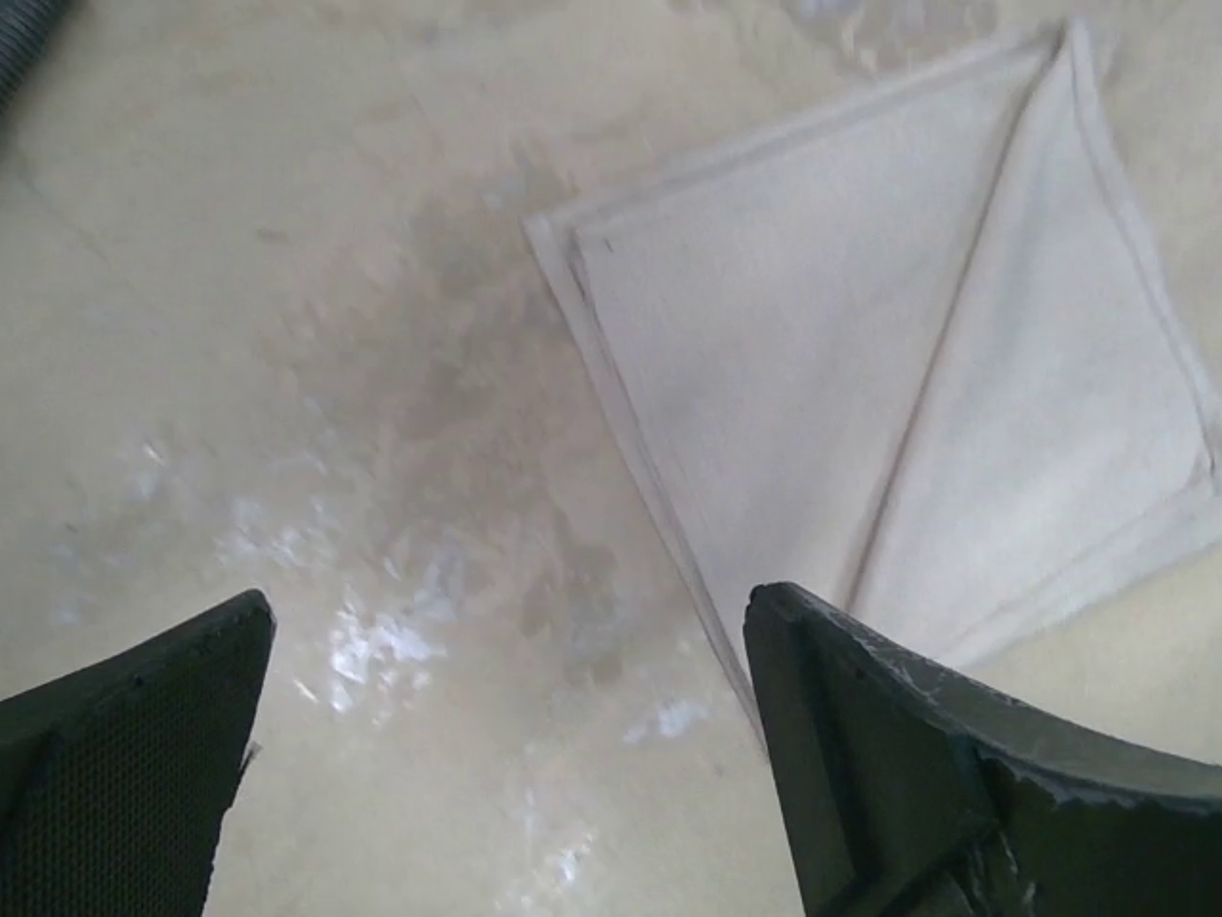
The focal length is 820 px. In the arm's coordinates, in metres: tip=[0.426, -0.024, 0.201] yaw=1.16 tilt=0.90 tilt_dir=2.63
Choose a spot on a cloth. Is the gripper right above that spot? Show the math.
Cloth: at (913, 409)
Going straight down, the gripper lands at: (487, 557)
Gap right in the image ≈ 0.187 m
Gap up in the image ≈ 0.064 m
Image right, in the arm's axes = (cos(yaw), sin(yaw)) = (cos(1.16), sin(1.16)) = (0.399, 0.917)
Image up, in the arm's axes = (-sin(yaw), cos(yaw)) = (-0.917, 0.399)
Move = gap right × image right + gap up × image up = 0.187 × (0.399, 0.917) + 0.064 × (-0.917, 0.399) = (0.016, 0.197) m
Target = tip + move = (0.426, -0.024) + (0.016, 0.197) = (0.442, 0.173) m
Distance to move = √(0.016² + 0.197²) = 0.198 m
Lined up (within 0.02 m)? 0.198 ≥ 0.02, so no
